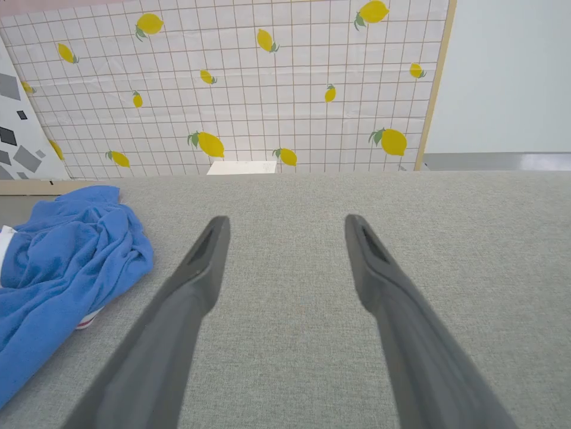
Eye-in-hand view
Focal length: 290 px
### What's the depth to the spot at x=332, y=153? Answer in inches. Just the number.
37.7

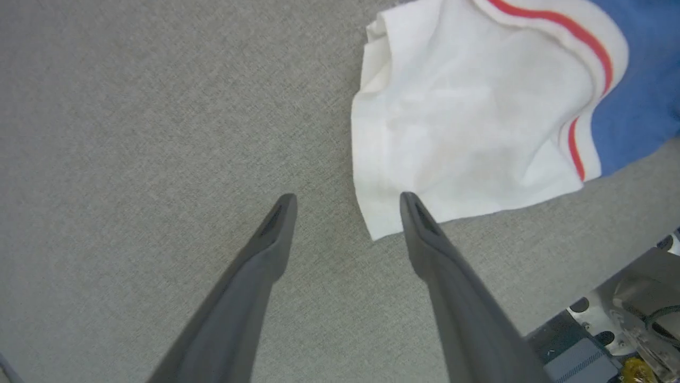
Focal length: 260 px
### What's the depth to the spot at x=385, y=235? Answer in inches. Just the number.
6.0

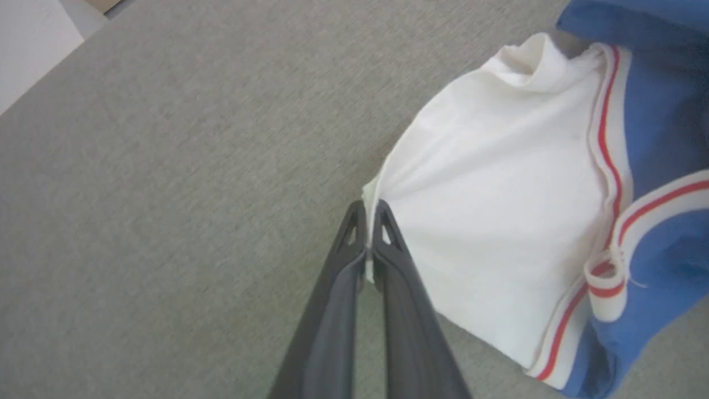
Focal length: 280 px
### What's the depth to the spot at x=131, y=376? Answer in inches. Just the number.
5.2

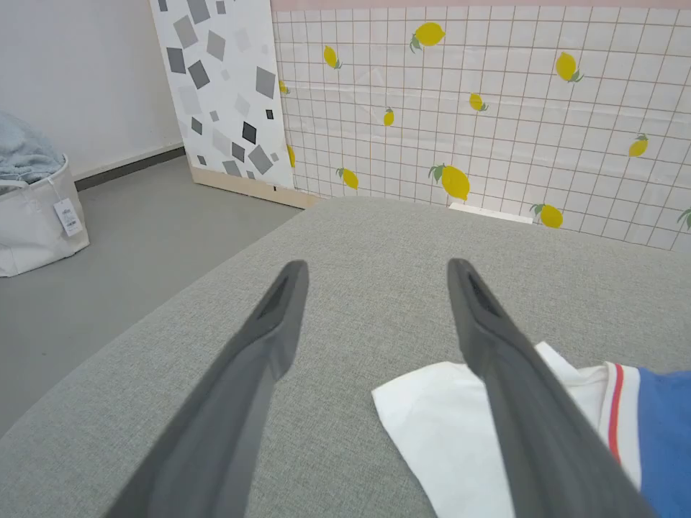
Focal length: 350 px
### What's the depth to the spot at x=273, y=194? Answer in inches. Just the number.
53.5

